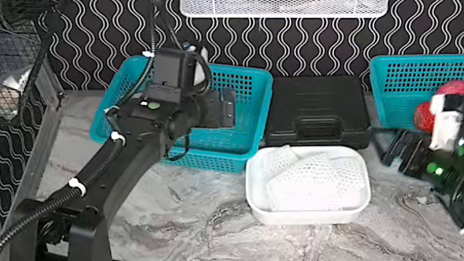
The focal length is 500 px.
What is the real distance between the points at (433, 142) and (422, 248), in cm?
29.4
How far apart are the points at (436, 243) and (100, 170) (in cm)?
68.7
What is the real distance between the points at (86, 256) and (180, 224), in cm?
51.5
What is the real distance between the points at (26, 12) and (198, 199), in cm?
49.0
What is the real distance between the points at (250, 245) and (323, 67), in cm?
48.8
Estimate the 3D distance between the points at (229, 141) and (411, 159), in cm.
47.9
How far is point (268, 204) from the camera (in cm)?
98.2
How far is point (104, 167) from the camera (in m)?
0.572
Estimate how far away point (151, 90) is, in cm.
72.5
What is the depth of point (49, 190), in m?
1.055
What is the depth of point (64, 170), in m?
1.089
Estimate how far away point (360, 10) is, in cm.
93.2
